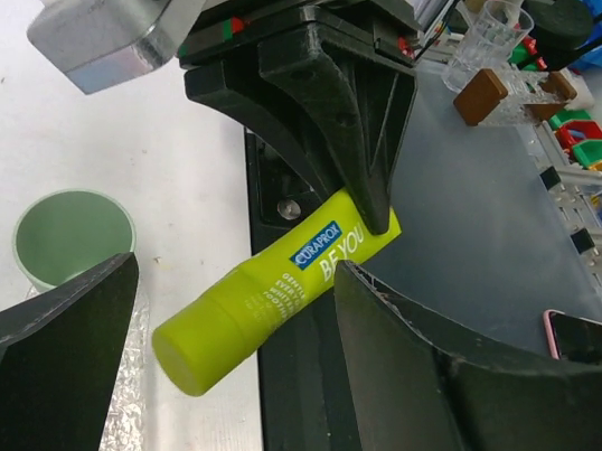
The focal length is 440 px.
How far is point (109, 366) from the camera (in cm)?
12.3
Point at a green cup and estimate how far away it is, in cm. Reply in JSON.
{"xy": [73, 228], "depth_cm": 37.2}
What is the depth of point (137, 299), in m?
0.45
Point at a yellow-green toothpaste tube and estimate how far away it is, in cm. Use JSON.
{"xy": [199, 345], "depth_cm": 14.5}
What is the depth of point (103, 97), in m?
0.58
